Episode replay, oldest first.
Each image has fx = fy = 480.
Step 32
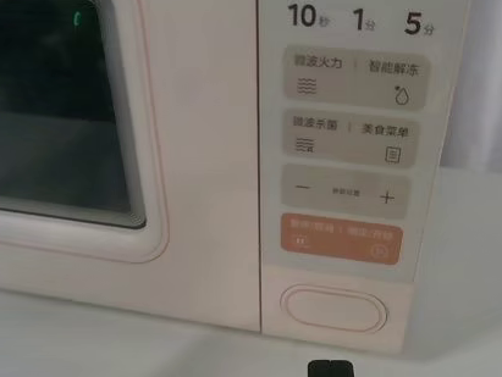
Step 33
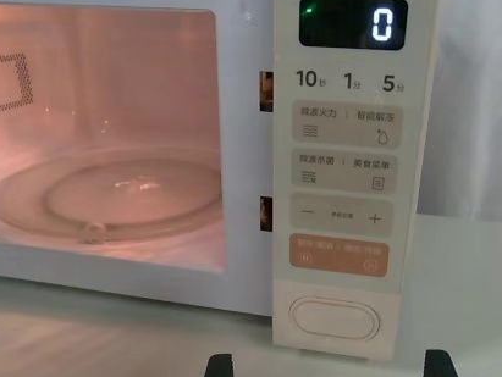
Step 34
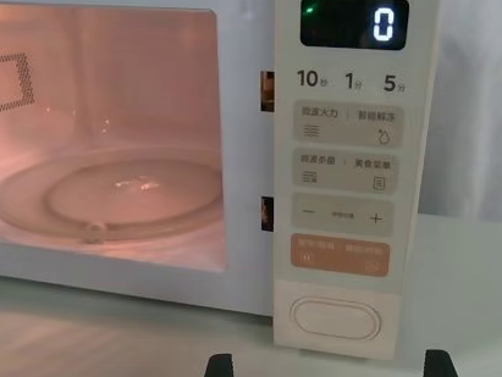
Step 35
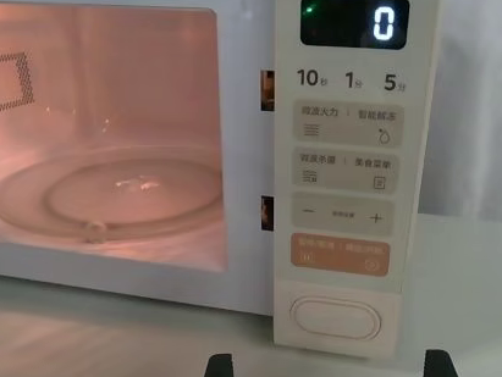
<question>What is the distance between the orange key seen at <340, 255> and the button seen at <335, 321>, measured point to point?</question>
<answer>Close to 1.9 inches.</answer>
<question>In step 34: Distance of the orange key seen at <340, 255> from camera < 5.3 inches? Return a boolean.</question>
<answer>False</answer>
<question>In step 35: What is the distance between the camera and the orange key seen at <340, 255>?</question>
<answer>Maybe 11.0 inches.</answer>
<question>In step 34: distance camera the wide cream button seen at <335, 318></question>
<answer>That's 11.7 inches.</answer>
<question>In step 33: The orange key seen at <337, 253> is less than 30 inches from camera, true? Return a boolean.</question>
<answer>True</answer>
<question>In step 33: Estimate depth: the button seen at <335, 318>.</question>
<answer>Estimated at 11.7 inches.</answer>
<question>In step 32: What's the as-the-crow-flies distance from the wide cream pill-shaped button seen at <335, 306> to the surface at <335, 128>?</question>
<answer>Best guess: 4.0 inches.</answer>
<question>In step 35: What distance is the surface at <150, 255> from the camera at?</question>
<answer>Around 14.5 inches.</answer>
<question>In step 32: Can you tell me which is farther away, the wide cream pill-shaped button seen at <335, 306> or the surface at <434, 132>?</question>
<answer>It would be the wide cream pill-shaped button seen at <335, 306>.</answer>
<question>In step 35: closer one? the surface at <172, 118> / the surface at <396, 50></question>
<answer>I'd say the surface at <396, 50>.</answer>
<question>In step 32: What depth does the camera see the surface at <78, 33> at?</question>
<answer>Its depth is about 8.7 inches.</answer>
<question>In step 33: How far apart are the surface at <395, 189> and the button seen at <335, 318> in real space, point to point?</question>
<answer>I get 3.7 inches.</answer>
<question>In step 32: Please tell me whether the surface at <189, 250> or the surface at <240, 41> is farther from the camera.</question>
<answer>The surface at <189, 250>.</answer>
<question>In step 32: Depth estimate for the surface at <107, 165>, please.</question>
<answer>It's about 10.0 inches away.</answer>
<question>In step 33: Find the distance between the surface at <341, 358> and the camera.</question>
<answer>About 12.8 inches.</answer>
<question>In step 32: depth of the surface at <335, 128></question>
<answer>8.0 inches from the camera.</answer>
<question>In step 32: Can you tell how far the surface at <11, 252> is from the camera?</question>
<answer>Its depth is about 11.8 inches.</answer>
